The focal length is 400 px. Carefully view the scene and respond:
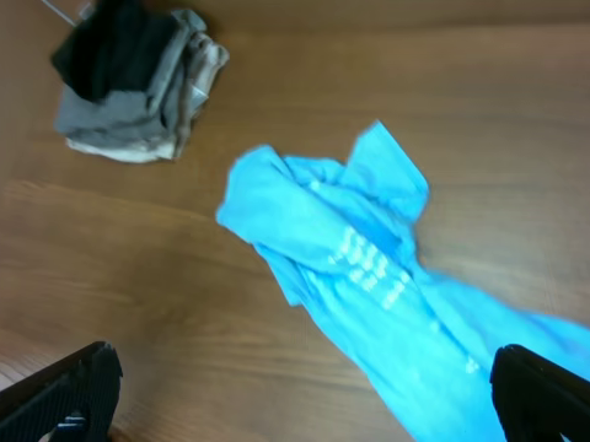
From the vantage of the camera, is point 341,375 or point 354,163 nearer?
point 341,375

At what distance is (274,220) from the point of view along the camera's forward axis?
584mm

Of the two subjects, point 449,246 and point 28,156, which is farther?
point 28,156

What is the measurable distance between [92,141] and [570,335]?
0.803m

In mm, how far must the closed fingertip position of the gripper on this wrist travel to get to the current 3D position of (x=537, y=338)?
437

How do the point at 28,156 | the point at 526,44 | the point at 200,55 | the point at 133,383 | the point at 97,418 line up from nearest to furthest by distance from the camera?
1. the point at 97,418
2. the point at 526,44
3. the point at 133,383
4. the point at 200,55
5. the point at 28,156

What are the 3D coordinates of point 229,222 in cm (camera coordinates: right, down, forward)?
(-10.2, 0.3, 62.5)

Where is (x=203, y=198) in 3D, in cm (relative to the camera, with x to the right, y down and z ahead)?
(-15.5, -3.9, 68.3)

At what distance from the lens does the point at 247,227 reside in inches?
23.60

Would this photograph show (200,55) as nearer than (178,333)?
No

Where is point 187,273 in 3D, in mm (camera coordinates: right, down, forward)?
(-173, 84, 648)

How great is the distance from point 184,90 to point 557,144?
597 millimetres

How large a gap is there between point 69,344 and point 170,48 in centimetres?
53.5

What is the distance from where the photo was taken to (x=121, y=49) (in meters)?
0.664

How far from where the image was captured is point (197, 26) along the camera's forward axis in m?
0.739

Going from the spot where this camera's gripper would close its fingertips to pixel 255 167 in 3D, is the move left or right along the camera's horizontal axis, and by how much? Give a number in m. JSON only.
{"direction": "left", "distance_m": 0.065}

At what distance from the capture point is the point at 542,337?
430mm

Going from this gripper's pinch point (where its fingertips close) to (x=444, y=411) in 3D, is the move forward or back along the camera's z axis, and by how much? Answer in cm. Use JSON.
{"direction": "forward", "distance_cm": 36.6}

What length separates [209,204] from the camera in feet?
2.212

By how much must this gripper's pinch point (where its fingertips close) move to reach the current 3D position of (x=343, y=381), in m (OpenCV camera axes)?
(0.061, 0.172, 0.417)

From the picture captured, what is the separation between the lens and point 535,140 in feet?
1.706

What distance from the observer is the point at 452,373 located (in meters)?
0.470

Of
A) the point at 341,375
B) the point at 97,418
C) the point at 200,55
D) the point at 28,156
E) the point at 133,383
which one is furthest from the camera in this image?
the point at 28,156

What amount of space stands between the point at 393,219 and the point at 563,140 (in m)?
0.242

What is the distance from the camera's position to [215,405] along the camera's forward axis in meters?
0.562

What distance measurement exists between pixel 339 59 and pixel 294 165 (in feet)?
0.690

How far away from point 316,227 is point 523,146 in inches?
11.73
